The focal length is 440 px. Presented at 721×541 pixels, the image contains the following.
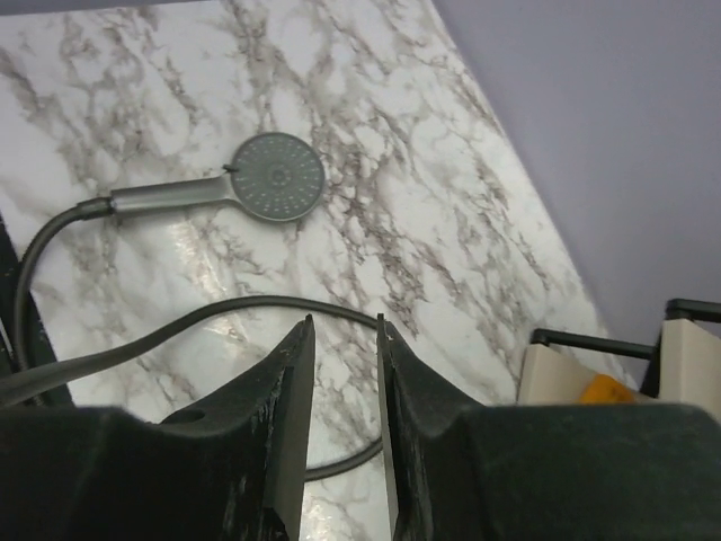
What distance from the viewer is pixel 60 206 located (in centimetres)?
47.6

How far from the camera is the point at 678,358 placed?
0.428 m

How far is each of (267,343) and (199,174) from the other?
0.734 feet

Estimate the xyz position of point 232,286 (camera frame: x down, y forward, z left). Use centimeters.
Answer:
(1.6, 52.0, 15.4)

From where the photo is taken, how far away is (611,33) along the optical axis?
574 millimetres

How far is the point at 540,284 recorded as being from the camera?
0.692 metres

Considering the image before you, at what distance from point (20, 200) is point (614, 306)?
0.818m

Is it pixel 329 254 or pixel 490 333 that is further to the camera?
pixel 490 333

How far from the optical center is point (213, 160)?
55.3 cm

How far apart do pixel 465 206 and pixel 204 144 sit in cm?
38.4

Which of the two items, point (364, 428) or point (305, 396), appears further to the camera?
point (364, 428)

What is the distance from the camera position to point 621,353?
59.2cm

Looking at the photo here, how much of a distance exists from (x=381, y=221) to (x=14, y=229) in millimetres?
422

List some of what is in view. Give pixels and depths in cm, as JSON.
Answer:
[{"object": "hose", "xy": [282, 301], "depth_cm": 52.9}]

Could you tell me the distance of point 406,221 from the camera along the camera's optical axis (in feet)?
2.077

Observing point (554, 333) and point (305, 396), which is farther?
point (554, 333)

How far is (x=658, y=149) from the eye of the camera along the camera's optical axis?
1.887 ft

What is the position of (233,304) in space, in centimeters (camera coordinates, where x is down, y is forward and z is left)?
(3.7, 50.9, 14.9)
